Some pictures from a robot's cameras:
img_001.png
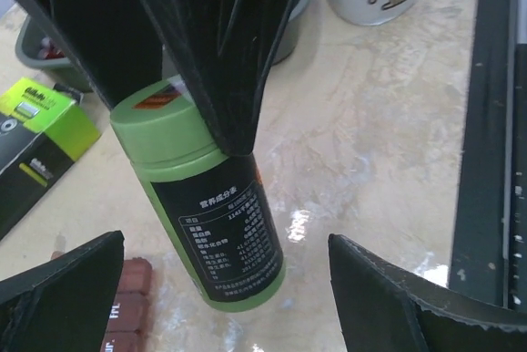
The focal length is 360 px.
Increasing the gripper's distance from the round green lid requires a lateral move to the right.
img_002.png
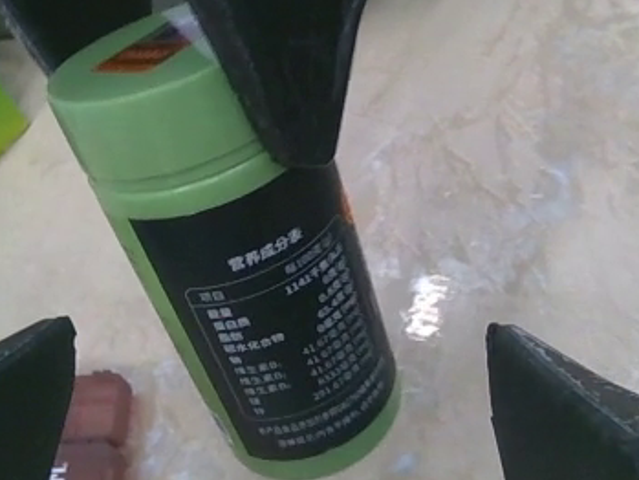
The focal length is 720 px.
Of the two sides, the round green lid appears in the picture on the left.
